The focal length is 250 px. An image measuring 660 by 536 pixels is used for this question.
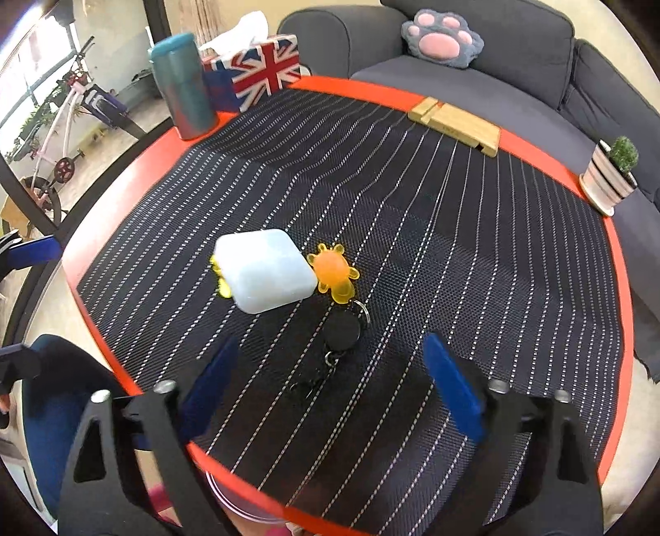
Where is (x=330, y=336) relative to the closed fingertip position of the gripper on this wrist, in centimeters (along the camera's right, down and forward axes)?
(0.0, 0.5, 2.1)

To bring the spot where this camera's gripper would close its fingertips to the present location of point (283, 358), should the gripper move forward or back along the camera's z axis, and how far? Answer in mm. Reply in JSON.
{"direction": "forward", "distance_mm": 23}

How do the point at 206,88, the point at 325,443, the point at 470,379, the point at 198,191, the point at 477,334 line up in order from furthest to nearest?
the point at 206,88, the point at 198,191, the point at 477,334, the point at 325,443, the point at 470,379

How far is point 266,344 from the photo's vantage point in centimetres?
15.6

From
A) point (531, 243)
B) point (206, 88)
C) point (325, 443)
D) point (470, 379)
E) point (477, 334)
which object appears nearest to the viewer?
point (470, 379)

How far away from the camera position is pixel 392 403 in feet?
0.446

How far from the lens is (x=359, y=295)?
17.1 centimetres

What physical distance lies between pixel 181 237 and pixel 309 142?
168 millimetres

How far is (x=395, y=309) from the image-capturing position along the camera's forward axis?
0.541ft

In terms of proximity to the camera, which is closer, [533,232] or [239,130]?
[533,232]

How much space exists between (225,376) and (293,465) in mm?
82

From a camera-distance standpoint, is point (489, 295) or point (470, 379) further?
point (489, 295)

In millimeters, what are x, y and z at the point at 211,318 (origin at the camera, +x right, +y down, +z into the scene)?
(-84, 36, 165)

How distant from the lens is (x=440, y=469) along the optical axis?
0.361ft

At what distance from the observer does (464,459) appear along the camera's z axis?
0.111 metres

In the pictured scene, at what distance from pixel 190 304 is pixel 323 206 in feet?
0.428

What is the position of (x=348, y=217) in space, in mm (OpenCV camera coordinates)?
(15, -39, 197)

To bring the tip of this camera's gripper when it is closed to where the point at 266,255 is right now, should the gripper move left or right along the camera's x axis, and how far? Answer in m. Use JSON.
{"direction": "left", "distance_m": 0.041}

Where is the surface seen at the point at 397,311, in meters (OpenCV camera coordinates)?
(0.046, 0.030, 0.165)

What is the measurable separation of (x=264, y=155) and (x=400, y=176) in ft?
0.466

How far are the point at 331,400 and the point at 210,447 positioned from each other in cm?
8.7

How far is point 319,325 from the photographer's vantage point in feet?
0.533

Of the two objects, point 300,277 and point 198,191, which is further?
point 198,191

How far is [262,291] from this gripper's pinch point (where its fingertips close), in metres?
0.047

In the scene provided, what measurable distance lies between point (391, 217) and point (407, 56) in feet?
2.711

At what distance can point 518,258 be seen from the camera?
17.9cm

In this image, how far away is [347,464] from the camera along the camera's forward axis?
11.7 cm
